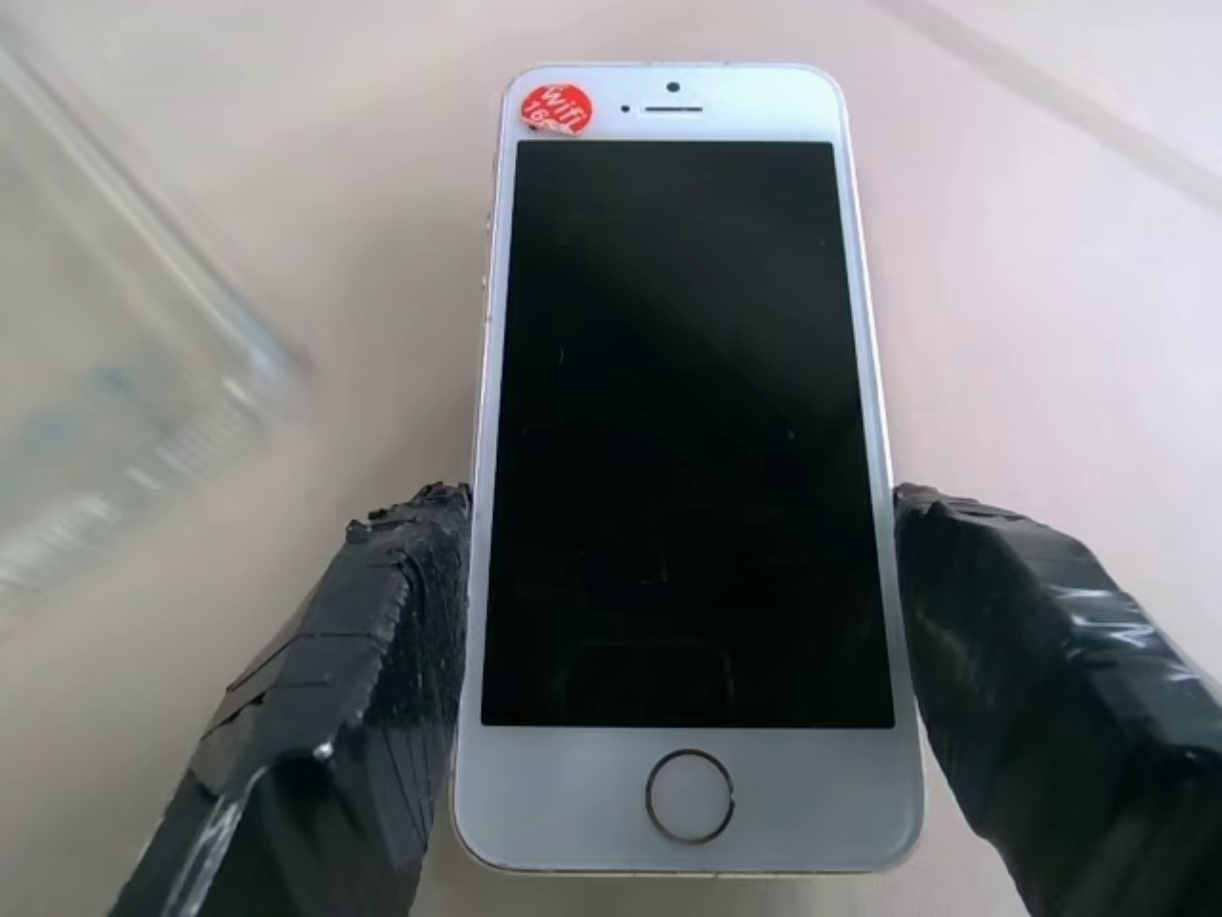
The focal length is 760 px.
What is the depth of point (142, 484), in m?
0.109
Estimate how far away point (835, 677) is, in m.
0.087
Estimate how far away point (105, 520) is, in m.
0.107
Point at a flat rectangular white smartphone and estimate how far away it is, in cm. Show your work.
Pixel: (680, 476)
Edges: (474, 469), (890, 469)
Size in pixels = 890 - 474 = 416 px
Actual size ~ 5.3 cm
Distance from the camera = focal length * actual size / size in pixels = 760 * 5.3 / 416 = 9.7 cm
